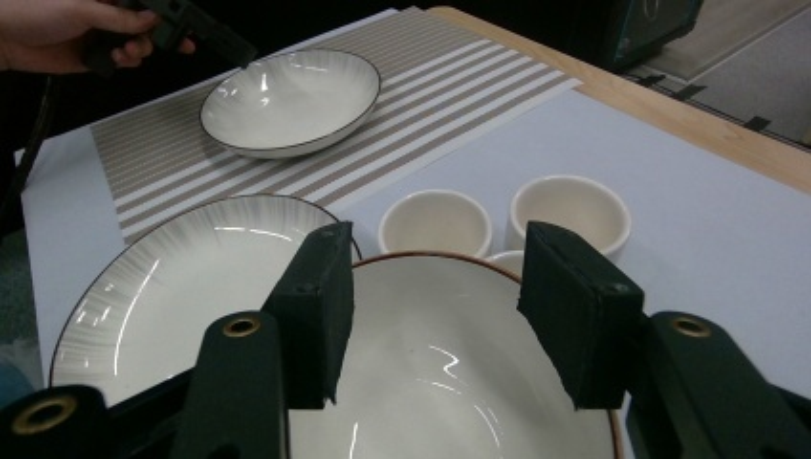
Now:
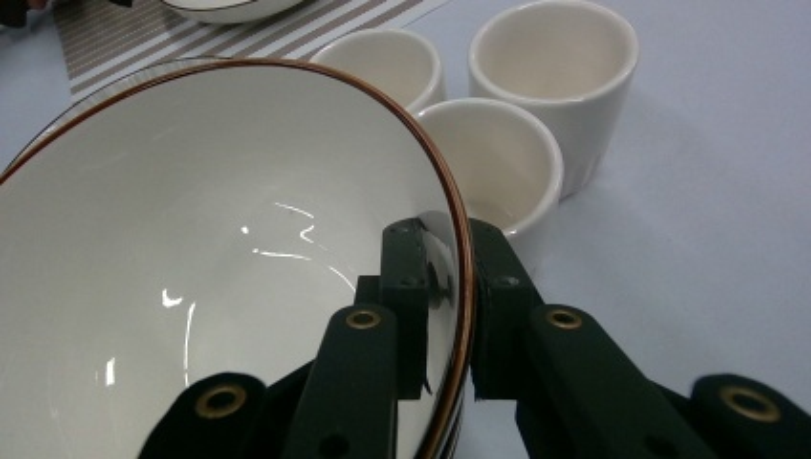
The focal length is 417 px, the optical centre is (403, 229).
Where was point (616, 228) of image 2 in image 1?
hidden
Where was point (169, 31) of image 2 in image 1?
[209, 159]
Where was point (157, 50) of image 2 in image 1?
[199, 176]
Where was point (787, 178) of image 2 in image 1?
[737, 302]
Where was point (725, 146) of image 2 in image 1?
[690, 276]
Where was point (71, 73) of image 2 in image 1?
[114, 194]
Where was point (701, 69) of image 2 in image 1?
[661, 214]
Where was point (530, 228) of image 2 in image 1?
hidden
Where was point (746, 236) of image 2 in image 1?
hidden
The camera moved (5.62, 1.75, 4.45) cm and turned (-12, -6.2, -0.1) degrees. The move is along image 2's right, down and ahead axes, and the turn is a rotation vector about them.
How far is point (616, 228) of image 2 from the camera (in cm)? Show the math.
Same point in image 1: hidden, so can't triangulate
Depth by eye ≈ 19.2 cm
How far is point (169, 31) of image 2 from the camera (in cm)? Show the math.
Same point in image 1: (209, 159)
Lens distortion: small
With the camera's turn undone = (209, 159) rotated by (12, 6.2, 0.1) degrees = (252, 69)
Shift in x = 252 - 169 = 83 px
Pixels from centre = 252 - 403 = -151 px
Depth = (focal length × move right - pixels from centre × move ahead) / shift = (417 × 5.62 - (-151) × 4.45) / 83 = (2343.54 - (-671.95)) / 83 = 3015.49 / 83 = 36.3 cm
